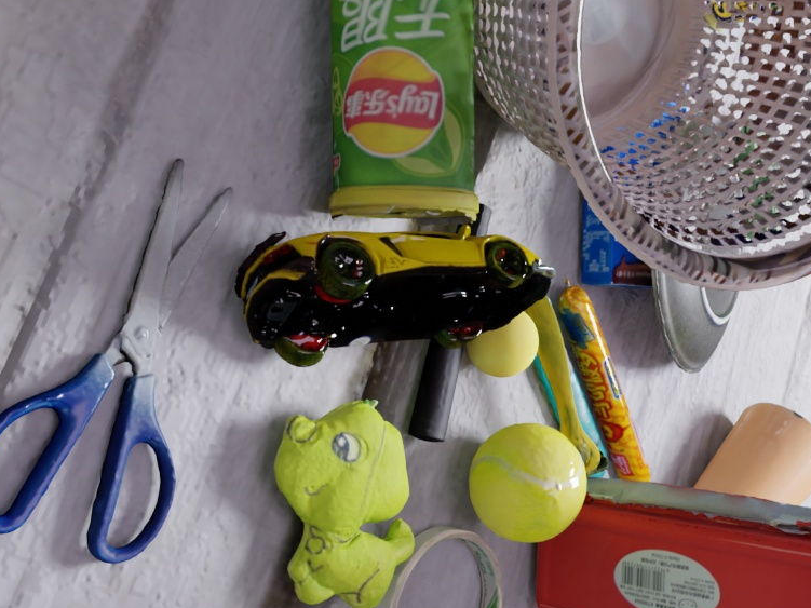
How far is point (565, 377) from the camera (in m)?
0.604
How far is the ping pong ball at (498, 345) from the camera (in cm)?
54.6
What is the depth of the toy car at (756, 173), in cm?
75.7
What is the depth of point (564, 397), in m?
0.566
